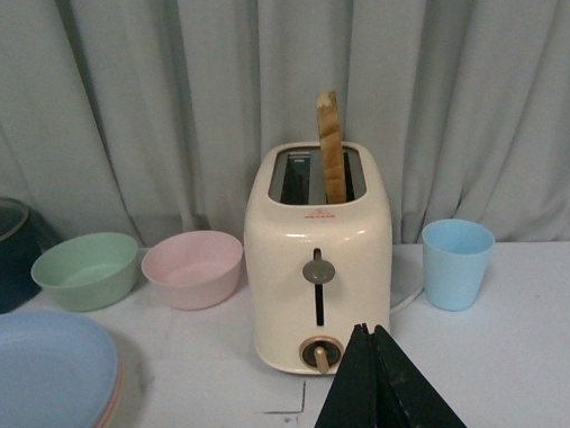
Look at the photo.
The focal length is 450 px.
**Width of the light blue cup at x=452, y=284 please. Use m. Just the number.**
0.064

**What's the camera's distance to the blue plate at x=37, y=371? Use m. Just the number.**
0.432

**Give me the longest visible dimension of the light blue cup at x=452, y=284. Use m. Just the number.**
0.101

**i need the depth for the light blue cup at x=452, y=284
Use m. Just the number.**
0.474

